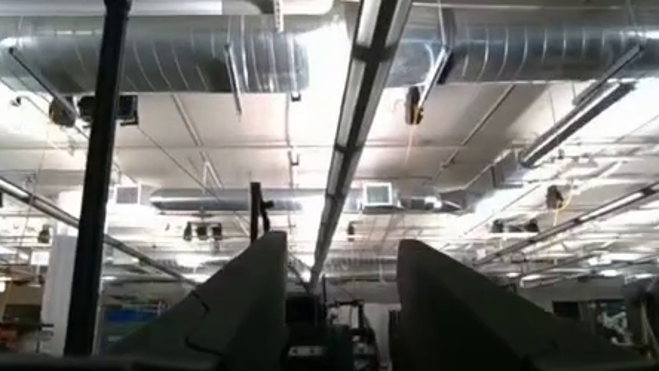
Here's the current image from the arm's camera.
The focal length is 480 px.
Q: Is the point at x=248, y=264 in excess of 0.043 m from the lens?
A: yes
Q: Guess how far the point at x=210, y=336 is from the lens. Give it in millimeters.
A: 61 mm
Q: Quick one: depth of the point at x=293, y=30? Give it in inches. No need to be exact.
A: 95 in
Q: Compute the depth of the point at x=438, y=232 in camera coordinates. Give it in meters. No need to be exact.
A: 5.49 m
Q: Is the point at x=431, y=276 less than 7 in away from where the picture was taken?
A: yes
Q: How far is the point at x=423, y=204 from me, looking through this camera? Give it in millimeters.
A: 5280 mm
